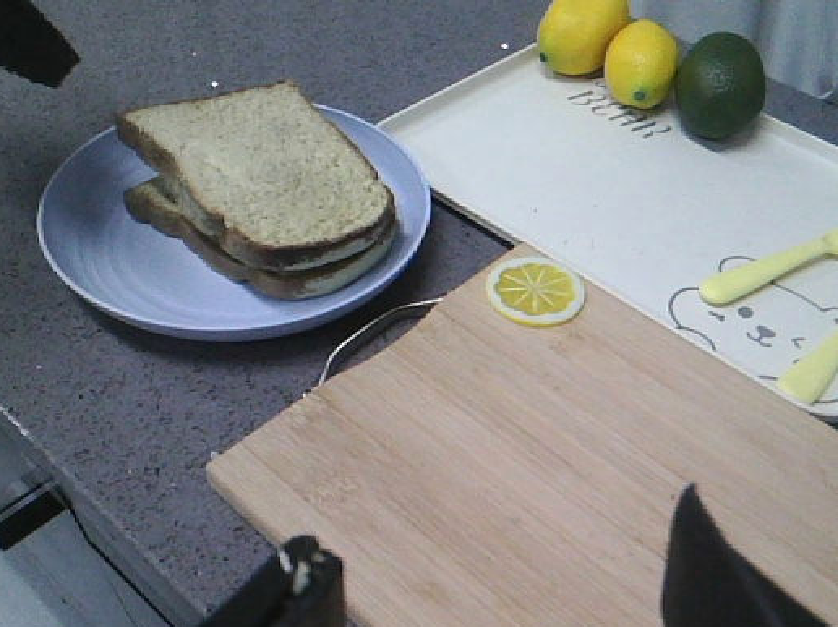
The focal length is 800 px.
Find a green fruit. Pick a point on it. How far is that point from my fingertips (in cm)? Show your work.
Where the fingertips would meet: pixel (503, 588), depth ≈ 11.7 cm
Green fruit: pixel (720, 80), depth ≈ 58.3 cm
Forward = object depth - fingertip depth = 58.3 - 11.7 = 46.6 cm
Right of the fingertips ≈ 16.9 cm
Down from the fingertips ≈ -24.2 cm
Distance = √(forward² + right² + down²) = √(46.6² + 16.9² + (-24.2)²) = 55.2 cm
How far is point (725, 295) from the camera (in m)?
0.496
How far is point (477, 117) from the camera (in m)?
0.620
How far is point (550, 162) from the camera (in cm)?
58.6
